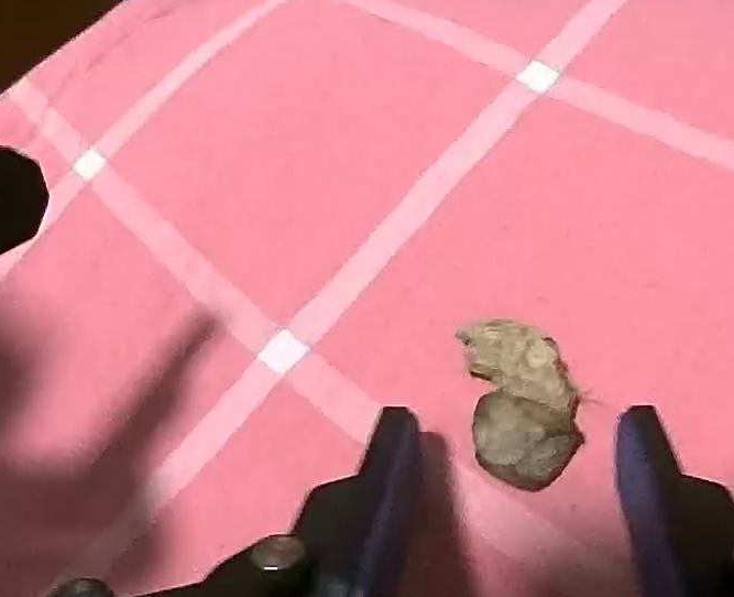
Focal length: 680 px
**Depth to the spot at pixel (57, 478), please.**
Its depth is about 6.1 inches.

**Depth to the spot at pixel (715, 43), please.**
Its depth is about 6.6 inches.

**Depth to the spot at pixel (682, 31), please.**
Its depth is about 6.8 inches.

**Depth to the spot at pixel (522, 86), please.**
Its depth is about 7.1 inches.

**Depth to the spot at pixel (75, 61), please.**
Its depth is about 9.6 inches.

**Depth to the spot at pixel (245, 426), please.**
Its depth is about 5.9 inches.

